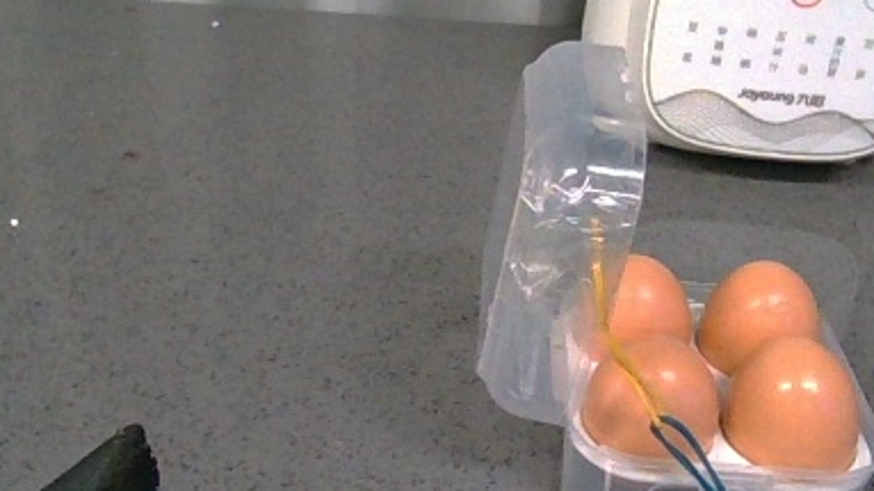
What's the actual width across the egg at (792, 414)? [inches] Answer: 1.5 inches
